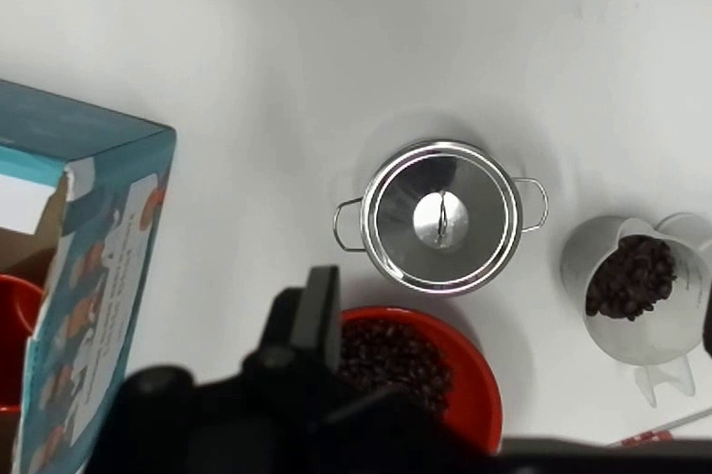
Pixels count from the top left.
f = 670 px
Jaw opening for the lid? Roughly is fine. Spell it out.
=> ten centimetres
